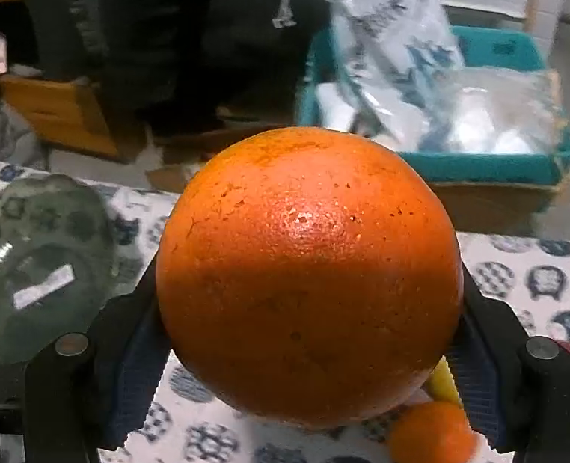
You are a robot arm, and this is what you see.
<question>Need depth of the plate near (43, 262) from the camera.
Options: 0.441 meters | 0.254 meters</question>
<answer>0.441 meters</answer>
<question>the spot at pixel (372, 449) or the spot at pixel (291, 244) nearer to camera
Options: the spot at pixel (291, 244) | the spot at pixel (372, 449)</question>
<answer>the spot at pixel (291, 244)</answer>
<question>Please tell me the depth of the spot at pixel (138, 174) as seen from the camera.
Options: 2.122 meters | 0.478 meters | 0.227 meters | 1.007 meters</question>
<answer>1.007 meters</answer>
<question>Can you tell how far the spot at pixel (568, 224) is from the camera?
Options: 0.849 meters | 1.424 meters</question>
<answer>0.849 meters</answer>
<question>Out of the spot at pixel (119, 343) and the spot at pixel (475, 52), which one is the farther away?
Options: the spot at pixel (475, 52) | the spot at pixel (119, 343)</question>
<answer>the spot at pixel (475, 52)</answer>
